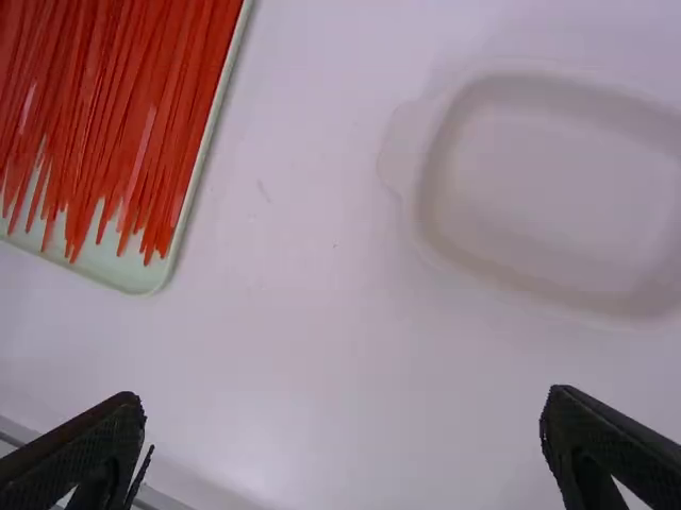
**The tray at (128,278) and the spot at pixel (640,396): which of them is farther from the lens?
a: the spot at pixel (640,396)
b: the tray at (128,278)**
b: the tray at (128,278)

**distance from the spot at pixel (391,304) to the dish at (553,181)?
a: 10.3 in
b: 3.1 in
c: 5.6 in
d: 1.7 in**
c: 5.6 in

**Please report the distance between the lens and the dish at (553,181).
a: 18.0 in
b: 28.8 in
c: 11.3 in**
c: 11.3 in

**Where along the depth axis is the spot at pixel (59,147), counting from the camera?
a: 3.1 in
b: 29.6 in
c: 6.5 in
d: 13.9 in**
d: 13.9 in

